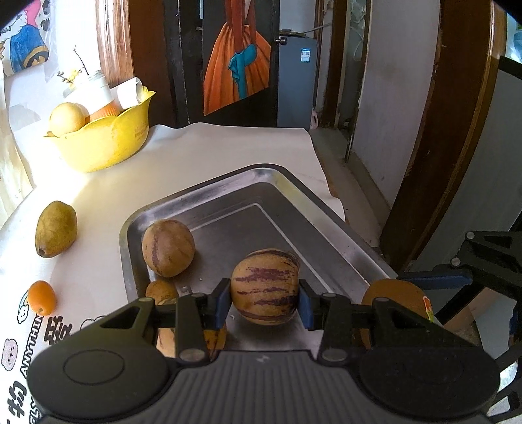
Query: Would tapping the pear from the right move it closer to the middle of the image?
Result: no
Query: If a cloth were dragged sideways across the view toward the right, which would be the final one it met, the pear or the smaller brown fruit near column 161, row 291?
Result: the smaller brown fruit
